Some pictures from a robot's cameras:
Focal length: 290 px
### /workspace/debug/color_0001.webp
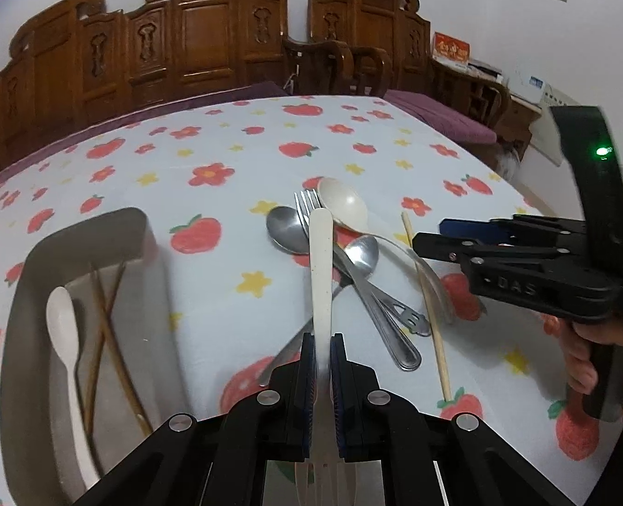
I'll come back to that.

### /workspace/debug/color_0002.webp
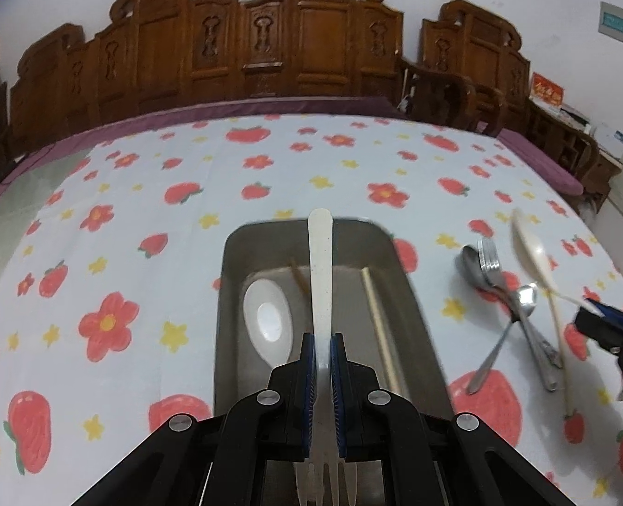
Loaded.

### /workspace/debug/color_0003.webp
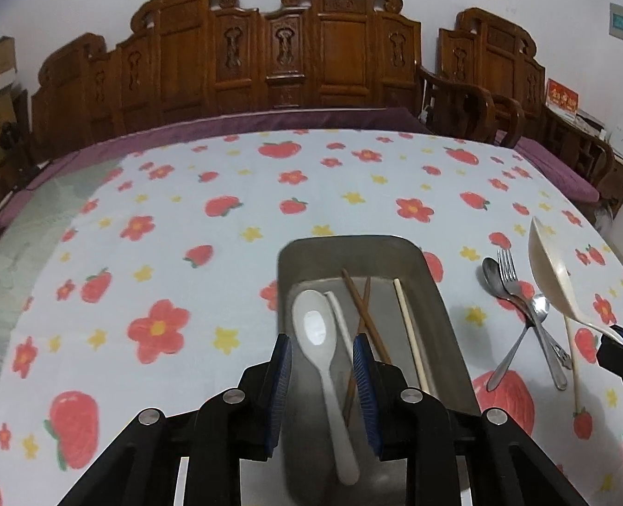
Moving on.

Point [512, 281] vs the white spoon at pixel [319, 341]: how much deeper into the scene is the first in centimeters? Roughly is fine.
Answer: Roughly 5 cm
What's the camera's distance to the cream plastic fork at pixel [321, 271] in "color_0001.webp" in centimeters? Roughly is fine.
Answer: Roughly 14 cm
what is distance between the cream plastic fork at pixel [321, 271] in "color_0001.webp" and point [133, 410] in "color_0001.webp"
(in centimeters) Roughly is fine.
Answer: Roughly 15 cm
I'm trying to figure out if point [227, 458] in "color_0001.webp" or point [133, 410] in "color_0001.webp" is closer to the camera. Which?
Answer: Point [227, 458] in "color_0001.webp"
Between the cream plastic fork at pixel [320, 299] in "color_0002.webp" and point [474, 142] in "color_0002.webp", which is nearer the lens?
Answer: The cream plastic fork at pixel [320, 299] in "color_0002.webp"
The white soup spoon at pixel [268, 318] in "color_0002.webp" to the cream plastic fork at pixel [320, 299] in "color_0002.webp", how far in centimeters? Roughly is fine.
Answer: Roughly 8 cm
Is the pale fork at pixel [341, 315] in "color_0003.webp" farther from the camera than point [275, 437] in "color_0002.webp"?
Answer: Yes
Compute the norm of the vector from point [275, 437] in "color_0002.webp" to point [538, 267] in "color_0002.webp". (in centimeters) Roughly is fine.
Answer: Roughly 18 cm
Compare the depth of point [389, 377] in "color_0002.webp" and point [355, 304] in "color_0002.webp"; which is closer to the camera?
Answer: Point [389, 377] in "color_0002.webp"
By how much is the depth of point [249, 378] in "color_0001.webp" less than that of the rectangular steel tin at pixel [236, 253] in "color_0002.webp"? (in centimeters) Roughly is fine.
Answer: 5 cm
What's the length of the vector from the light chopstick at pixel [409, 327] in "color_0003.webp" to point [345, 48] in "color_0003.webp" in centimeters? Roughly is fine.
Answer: Roughly 121 cm
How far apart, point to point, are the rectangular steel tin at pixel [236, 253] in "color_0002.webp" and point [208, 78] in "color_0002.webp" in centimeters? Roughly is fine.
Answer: Roughly 112 cm
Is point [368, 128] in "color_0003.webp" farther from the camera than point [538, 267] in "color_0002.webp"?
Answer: Yes
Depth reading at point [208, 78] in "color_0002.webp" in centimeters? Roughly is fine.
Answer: Roughly 97 cm
